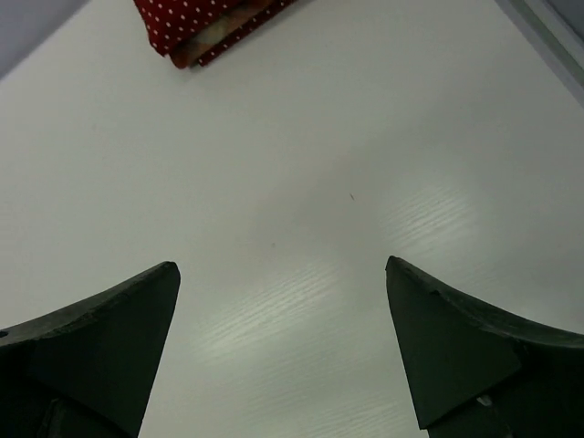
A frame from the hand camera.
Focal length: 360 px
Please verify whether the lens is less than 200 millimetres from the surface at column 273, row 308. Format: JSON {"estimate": false}
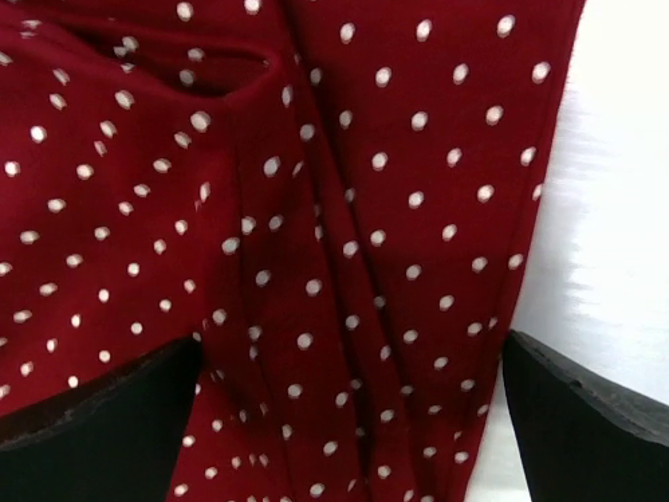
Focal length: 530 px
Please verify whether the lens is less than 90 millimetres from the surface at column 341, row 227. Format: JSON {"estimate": false}
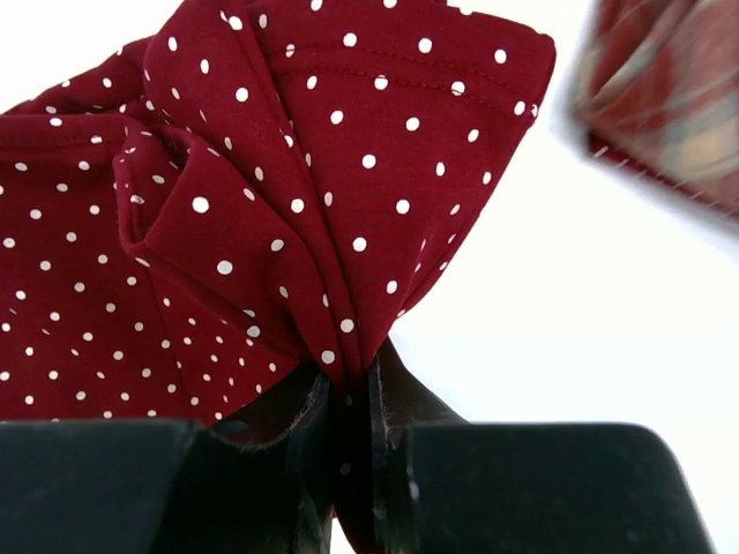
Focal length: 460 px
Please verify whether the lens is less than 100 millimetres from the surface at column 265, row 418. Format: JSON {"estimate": true}
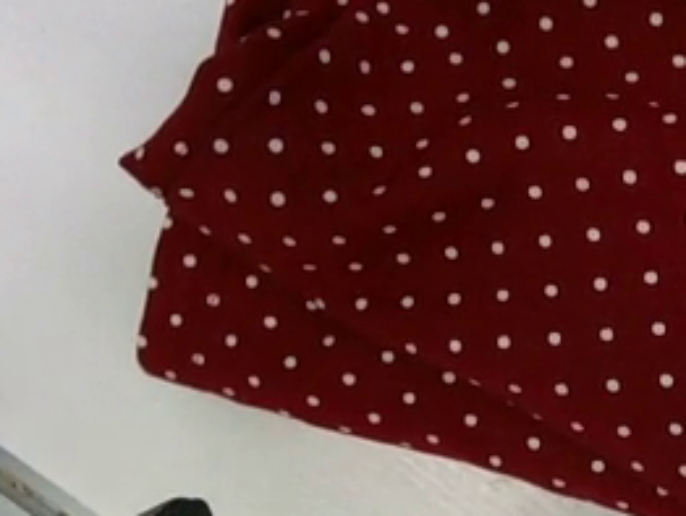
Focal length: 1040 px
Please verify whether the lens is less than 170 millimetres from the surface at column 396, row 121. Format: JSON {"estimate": false}
